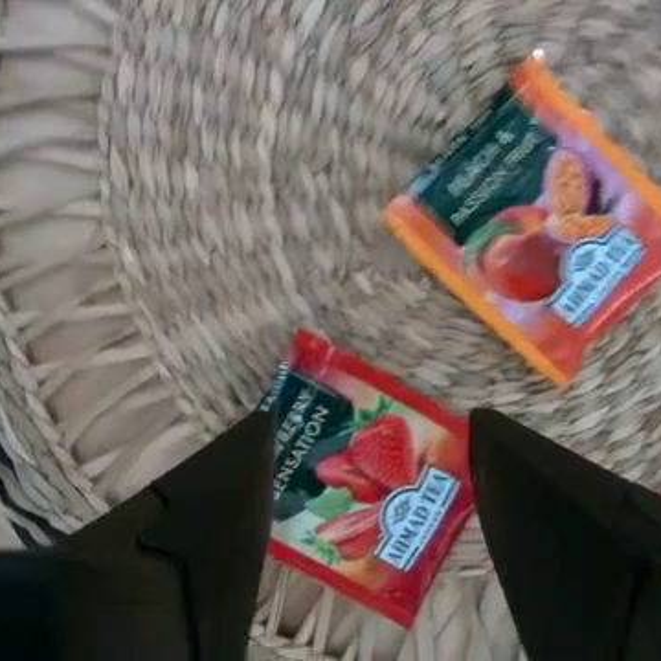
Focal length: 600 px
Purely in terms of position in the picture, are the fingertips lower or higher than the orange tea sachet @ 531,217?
The fingertips are lower in the picture.
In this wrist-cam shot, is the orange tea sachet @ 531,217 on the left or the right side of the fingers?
Hmm, right.
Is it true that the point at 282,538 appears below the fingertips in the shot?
Yes.
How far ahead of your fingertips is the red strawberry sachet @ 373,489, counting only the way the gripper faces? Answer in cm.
5 centimeters or so.
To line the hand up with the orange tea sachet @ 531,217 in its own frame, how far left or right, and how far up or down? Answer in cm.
Shift 5 centimeters right and 3 centimeters up.
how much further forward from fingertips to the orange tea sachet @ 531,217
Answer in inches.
Roughly 3 inches ahead of the tips.
